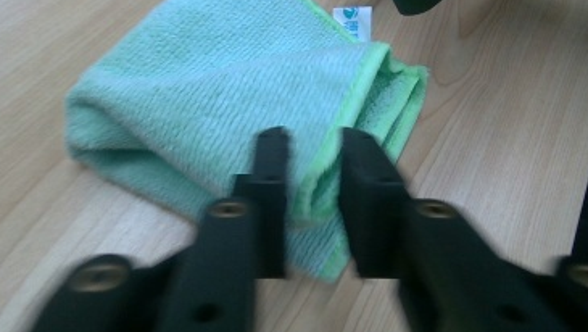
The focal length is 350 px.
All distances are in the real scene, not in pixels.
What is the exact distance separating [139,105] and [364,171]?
0.081 metres

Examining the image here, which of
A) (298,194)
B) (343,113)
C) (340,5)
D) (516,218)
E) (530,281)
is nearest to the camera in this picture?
(530,281)

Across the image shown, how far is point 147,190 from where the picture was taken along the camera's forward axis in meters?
0.146

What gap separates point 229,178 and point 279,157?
0.087 ft

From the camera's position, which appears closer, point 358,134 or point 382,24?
point 358,134

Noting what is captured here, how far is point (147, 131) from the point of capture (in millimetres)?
118

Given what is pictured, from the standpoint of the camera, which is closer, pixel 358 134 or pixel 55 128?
pixel 358 134

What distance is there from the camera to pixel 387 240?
0.275 ft

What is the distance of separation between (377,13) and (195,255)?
0.193m

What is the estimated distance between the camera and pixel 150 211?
0.148 metres

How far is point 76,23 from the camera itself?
17.1 centimetres

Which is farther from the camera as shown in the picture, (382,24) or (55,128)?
(382,24)

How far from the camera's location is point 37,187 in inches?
5.62

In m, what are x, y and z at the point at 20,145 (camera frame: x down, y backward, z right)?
(-0.009, -0.147, -0.118)

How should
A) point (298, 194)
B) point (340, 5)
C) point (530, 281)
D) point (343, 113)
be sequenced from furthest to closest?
point (340, 5) > point (343, 113) > point (298, 194) > point (530, 281)

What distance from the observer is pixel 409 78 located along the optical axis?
167 mm

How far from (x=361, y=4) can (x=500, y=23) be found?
94 mm

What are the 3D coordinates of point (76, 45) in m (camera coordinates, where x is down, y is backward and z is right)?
(-0.059, -0.167, -0.106)

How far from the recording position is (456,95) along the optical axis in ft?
0.653

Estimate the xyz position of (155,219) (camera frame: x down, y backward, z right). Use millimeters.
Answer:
(23, -147, -59)

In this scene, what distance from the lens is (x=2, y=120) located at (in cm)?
14.9

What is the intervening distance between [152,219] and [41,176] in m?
0.050

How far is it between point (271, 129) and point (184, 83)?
0.130 feet
